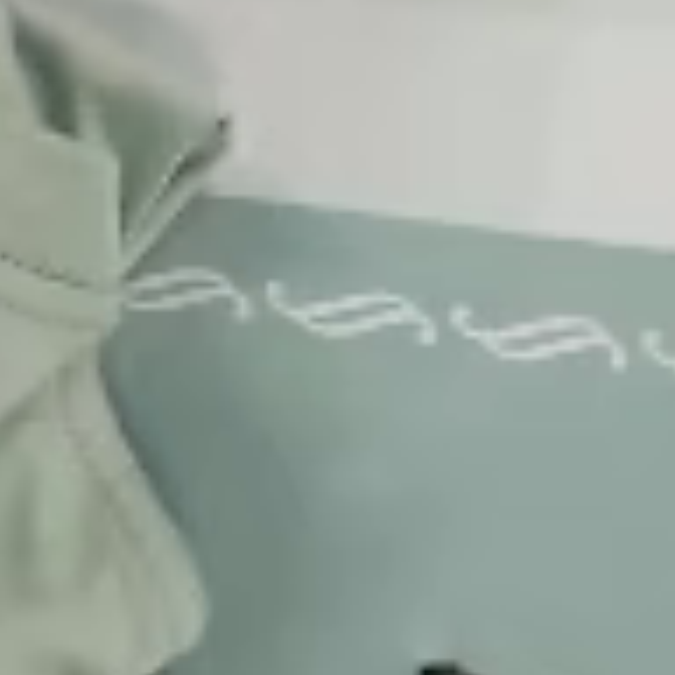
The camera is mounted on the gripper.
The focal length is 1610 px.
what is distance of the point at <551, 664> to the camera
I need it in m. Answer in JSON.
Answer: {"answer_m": 0.311}
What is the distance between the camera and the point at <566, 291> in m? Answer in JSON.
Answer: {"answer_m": 0.311}
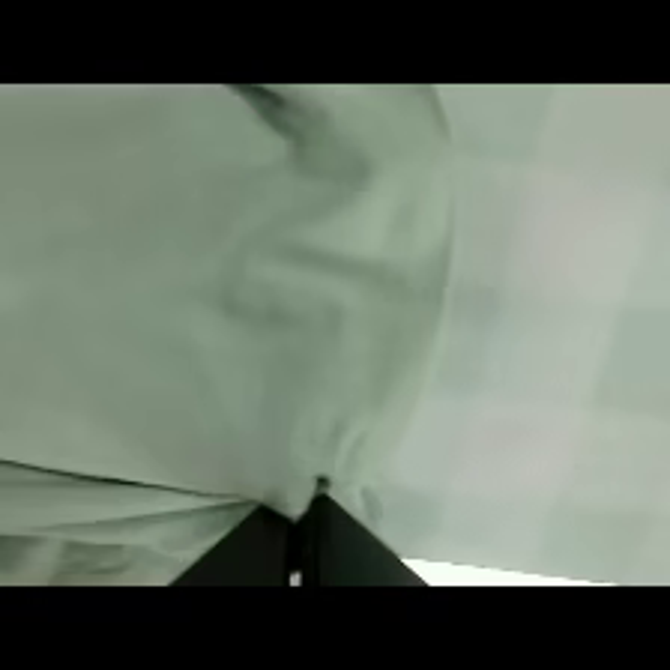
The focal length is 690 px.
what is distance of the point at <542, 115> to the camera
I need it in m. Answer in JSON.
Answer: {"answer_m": 0.212}
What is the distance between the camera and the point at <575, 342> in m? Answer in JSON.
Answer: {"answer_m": 0.247}
